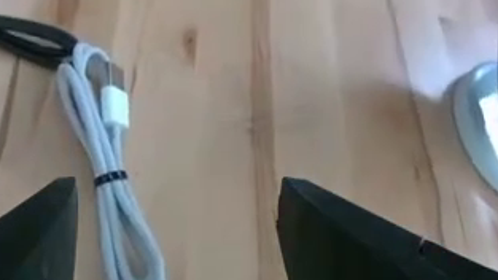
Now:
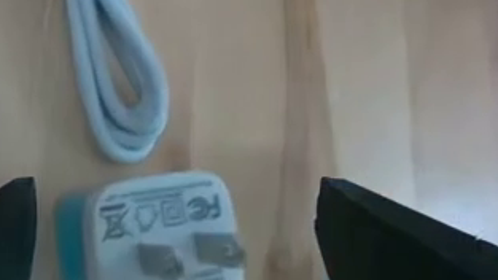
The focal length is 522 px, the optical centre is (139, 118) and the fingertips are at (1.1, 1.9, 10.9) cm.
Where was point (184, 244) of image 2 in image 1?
out of view
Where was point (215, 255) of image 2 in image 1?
out of view
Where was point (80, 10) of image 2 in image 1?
[106, 211]
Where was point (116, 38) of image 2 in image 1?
[131, 231]
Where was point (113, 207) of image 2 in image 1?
out of view
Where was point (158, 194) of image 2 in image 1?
out of view
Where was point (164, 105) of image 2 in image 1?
[162, 278]
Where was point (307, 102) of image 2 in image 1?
[274, 276]
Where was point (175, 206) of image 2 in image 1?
out of view
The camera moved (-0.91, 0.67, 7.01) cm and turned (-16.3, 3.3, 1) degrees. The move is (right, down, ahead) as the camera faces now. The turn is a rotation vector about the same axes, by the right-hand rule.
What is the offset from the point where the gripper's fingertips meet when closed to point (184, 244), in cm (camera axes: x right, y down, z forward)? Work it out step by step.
In image 1: out of view, so can't triangulate
Depth by eye ≈ 11.1 cm
Right of the camera = (x − centre x) × depth ÷ focal length = (184 − 139) × 11.1 ÷ 522 = 1.0 cm
Down from the camera = (y − centre y) × depth ÷ focal length = (244 − 118) × 11.1 ÷ 522 = 2.7 cm
Offset = (right, down, depth) − fingertips = (1.0, 2.7, 11.1) − (1.1, 1.9, 10.9) = (-0.1, 0.8, 0.2) cm
Would the fingertips close on that exact spot? yes
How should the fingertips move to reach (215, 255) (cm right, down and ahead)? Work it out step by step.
In image 1: out of view, so can't triangulate
Depth by eye ≈ 11.2 cm
Right of the camera = (x − centre x) × depth ÷ focal length = (215 − 139) × 11.2 ÷ 522 = 1.6 cm
Down from the camera = (y − centre y) × depth ÷ focal length = (255 − 118) × 11.2 ÷ 522 = 2.9 cm
Offset = (right, down, depth) − fingertips = (1.6, 2.9, 11.2) − (1.1, 1.9, 10.9) = (0.5, 1.0, 0.3) cm
Would the fingertips close on that exact spot? maybe
